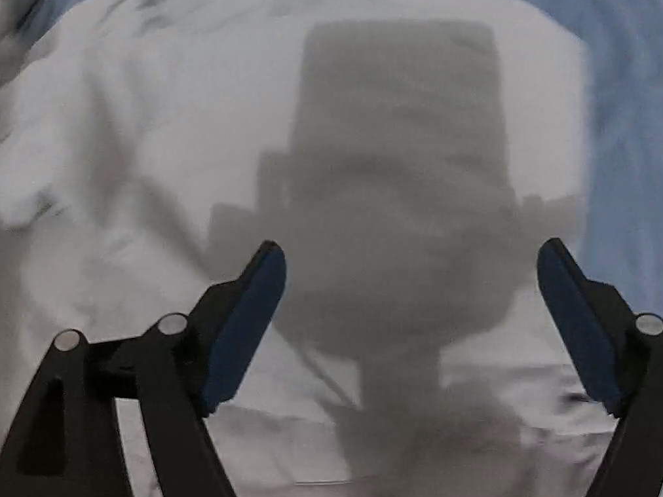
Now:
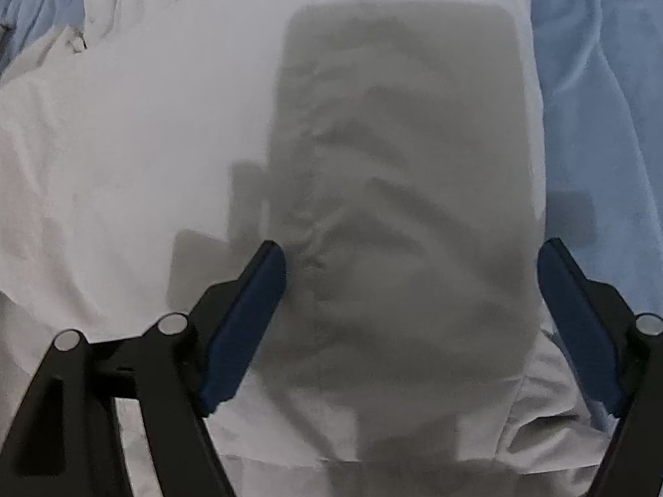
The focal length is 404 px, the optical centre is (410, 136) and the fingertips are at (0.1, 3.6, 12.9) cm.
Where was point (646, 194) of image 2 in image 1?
[644, 245]
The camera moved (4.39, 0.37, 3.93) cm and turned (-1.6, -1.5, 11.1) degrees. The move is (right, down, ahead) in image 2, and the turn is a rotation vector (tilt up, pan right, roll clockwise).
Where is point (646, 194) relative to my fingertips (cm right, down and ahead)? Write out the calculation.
Match in image 1: (644, 245)
Lens distortion: too large to triangulate
Depth ≈ 16.1 cm
Right of the camera ≈ 10.8 cm
Down from the camera ≈ 2.7 cm
Offset = (right, down, depth) − fingertips = (10.8, 2.7, 16.1) − (0.1, 3.6, 12.9) = (10.7, -0.9, 3.2) cm
Would the fingertips close on that exact spot? no
